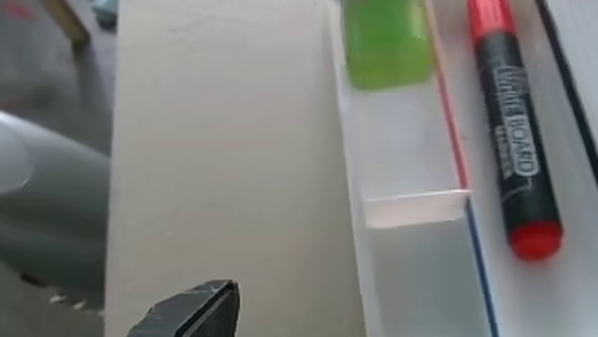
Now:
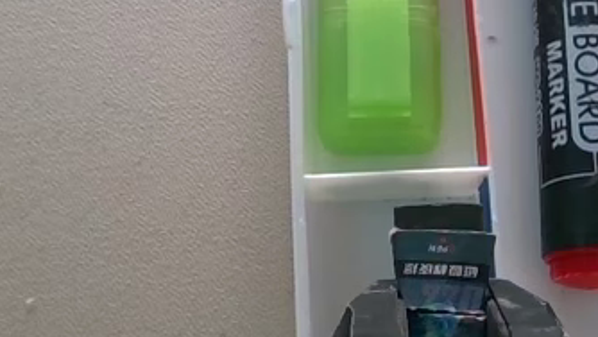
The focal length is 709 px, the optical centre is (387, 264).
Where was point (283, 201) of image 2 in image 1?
[347, 232]
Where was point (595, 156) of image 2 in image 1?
[529, 178]
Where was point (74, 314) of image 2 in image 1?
hidden
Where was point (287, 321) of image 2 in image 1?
[355, 297]
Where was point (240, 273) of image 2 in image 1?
[323, 272]
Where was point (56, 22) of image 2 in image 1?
[202, 147]
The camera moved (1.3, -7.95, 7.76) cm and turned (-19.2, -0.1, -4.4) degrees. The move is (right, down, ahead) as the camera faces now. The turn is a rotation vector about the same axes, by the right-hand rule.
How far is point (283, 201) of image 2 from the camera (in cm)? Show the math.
Match in image 1: (347, 232)
Lens distortion: small
Corrected for the turn = (347, 232) rotated by (19.2, 0.1, 4.4) degrees = (358, -22)
Parallax in y = -22 - 201 = -223 px
Pixels from centre = -22 - 264 = -286 px
Depth = (focal length × move down - pixels from centre × move ahead) / parallax = (709 × (-7.95) - (-286) × 7.76) / (-223) = (-5636.55 - (-2219.36)) / (-223) = -3417.19 / (-223) = 15.3 cm
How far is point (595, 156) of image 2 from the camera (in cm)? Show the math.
Match in image 1: (529, 178)
Lens distortion: small
Corrected for the turn = (529, 178) rotated by (19.2, 0.1, 4.4) degrees = (562, -70)
Parallax in y = -70 - 156 = -226 px
Pixels from centre = -70 - 264 = -334 px
Depth = (focal length × move down - pixels from centre × move ahead) / parallax = (709 × (-7.95) - (-334) × 7.76) / (-226) = (-5636.55 - (-2591.84)) / (-226) = -3044.71 / (-226) = 13.5 cm
